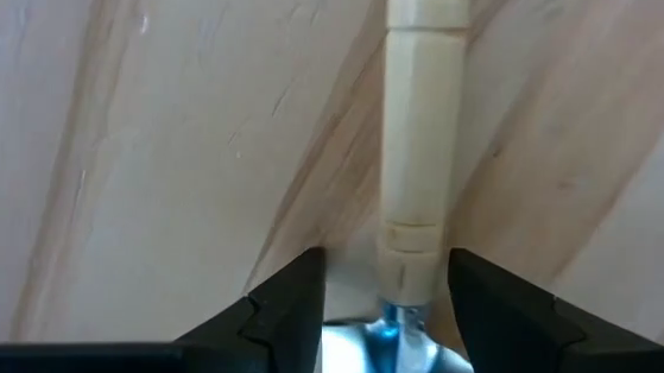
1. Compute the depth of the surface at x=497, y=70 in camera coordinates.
9.8 cm
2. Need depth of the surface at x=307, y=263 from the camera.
9.3 cm
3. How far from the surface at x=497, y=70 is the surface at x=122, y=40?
9.3 cm
